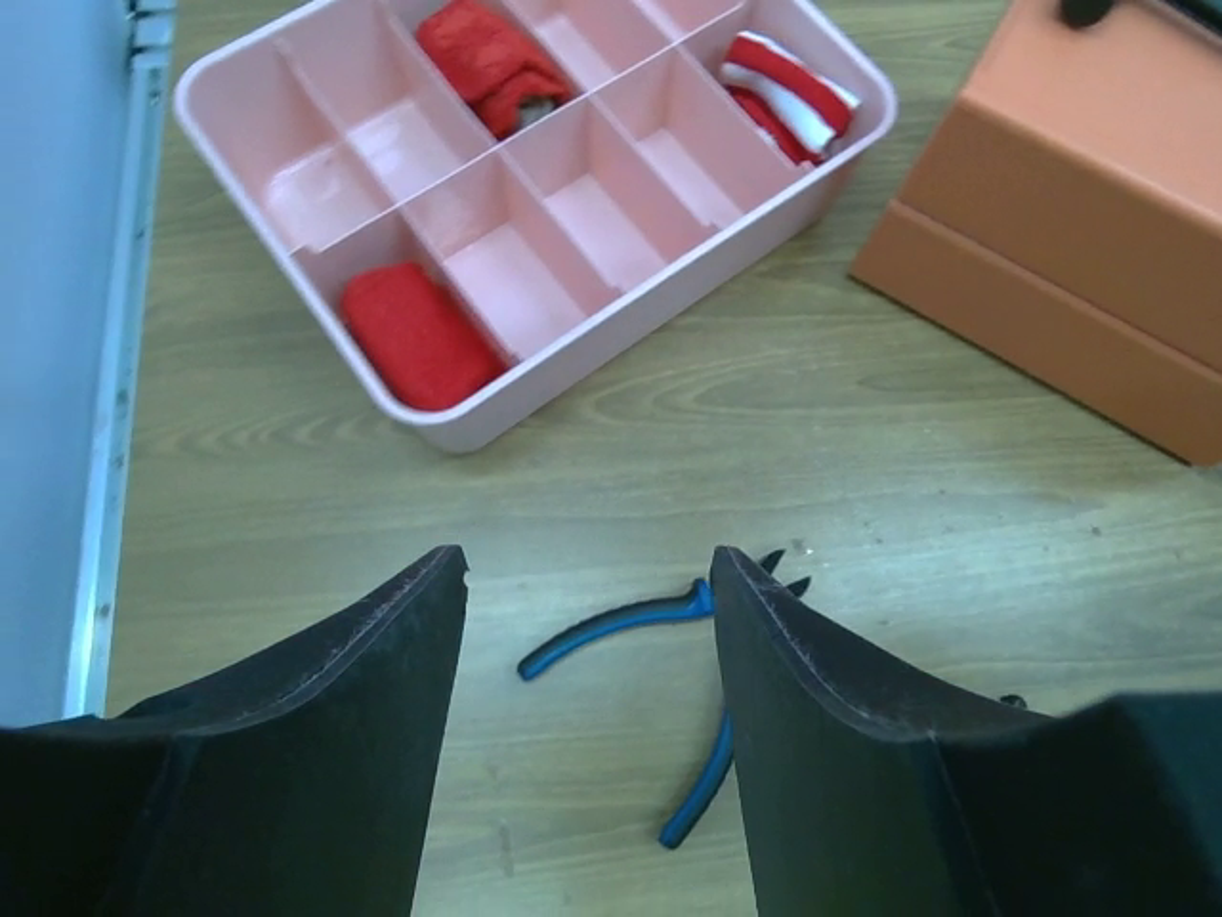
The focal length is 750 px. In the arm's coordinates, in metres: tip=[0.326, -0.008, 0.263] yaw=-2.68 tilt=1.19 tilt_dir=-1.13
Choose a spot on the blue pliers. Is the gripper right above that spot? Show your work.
Blue pliers: pixel (694, 606)
Spot straight below the gripper: (581, 653)
Error right in the picture ≈ 0.056 m
Error up in the picture ≈ 0.021 m
Picture right, in the arm's axes = (cos(yaw), sin(yaw)) = (cos(-2.68), sin(-2.68)) = (-0.895, -0.445)
Picture up, in the arm's axes = (-sin(yaw), cos(yaw)) = (0.445, -0.895)
Move = error right × picture right + error up × picture up = 0.056 × (-0.895, -0.445) + 0.021 × (0.445, -0.895) = (-0.041, -0.044) m
Goal = tip + move = (0.326, -0.008) + (-0.041, -0.044) = (0.285, -0.052) m
Distance to move = √((-0.041)² + (-0.044)²) = 0.060 m
Lined up (within 0.02 m)? 0.060 ≥ 0.02, so no
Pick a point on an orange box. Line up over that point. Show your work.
Orange box: pixel (1051, 228)
Spot straight below the gripper: (581, 653)
Error right in the picture ≈ 0.215 m
Error up in the picture ≈ 0.181 m
Picture right, in the arm's axes = (cos(yaw), sin(yaw)) = (cos(-2.68), sin(-2.68)) = (-0.895, -0.445)
Picture up, in the arm's axes = (-sin(yaw), cos(yaw)) = (0.445, -0.895)
Move = error right × picture right + error up × picture up = 0.215 × (-0.895, -0.445) + 0.181 × (0.445, -0.895) = (-0.112, -0.258) m
Goal = tip + move = (0.326, -0.008) + (-0.112, -0.258) = (0.214, -0.266) m
Distance to move = √((-0.112)² + (-0.258)²) = 0.281 m
Already lined up (within 0.02 m)? 0.281 ≥ 0.02, so no
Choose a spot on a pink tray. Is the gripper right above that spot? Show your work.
Pink tray: pixel (621, 182)
Spot straight below the gripper: (581, 653)
Error right in the picture ≈ 0.021 m
Error up in the picture ≈ 0.260 m
Picture right, in the arm's axes = (cos(yaw), sin(yaw)) = (cos(-2.68), sin(-2.68)) = (-0.895, -0.445)
Picture up, in the arm's axes = (-sin(yaw), cos(yaw)) = (0.445, -0.895)
Move = error right × picture right + error up × picture up = 0.021 × (-0.895, -0.445) + 0.260 × (0.445, -0.895) = (0.097, -0.242) m
Goal = tip + move = (0.326, -0.008) + (0.097, -0.242) = (0.423, -0.250) m
Distance to move = √(0.097² + (-0.242)²) = 0.261 m
Lined up (within 0.02 m)? 0.261 ≥ 0.02, so no
